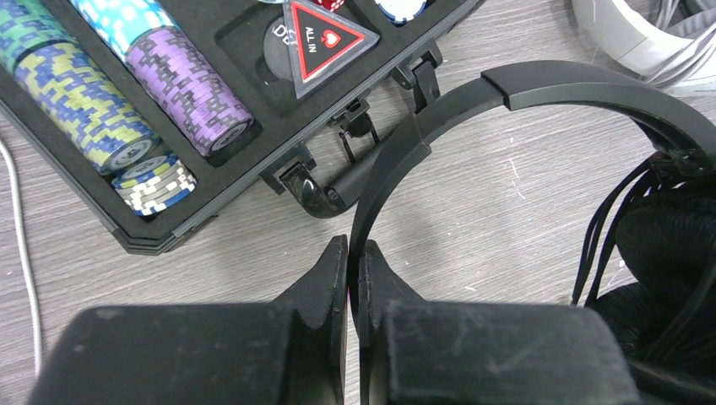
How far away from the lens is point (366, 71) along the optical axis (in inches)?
9.73

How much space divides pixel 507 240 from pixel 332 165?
16.7 cm

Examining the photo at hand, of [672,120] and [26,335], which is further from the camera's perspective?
[26,335]

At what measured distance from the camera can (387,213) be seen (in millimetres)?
300

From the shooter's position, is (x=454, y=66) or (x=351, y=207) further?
(x=454, y=66)

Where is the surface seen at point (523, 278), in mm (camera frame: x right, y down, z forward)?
(147, 66, 323)

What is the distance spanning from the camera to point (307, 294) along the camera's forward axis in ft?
0.290

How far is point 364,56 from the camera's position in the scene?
0.248 meters

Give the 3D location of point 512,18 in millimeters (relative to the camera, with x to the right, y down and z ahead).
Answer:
(141, -170, 330)

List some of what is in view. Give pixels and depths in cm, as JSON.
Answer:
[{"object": "slim black on-ear headphones", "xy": [540, 84], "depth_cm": 9.5}]

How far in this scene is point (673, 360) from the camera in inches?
5.31

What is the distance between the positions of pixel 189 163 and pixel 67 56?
8.4cm

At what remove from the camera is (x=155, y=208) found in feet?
0.679

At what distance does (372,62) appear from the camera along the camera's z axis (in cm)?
24.9

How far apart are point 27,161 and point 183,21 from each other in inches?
5.88

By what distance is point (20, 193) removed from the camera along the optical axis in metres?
0.248

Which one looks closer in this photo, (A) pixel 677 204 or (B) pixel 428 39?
(A) pixel 677 204

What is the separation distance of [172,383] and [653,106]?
12.6 cm
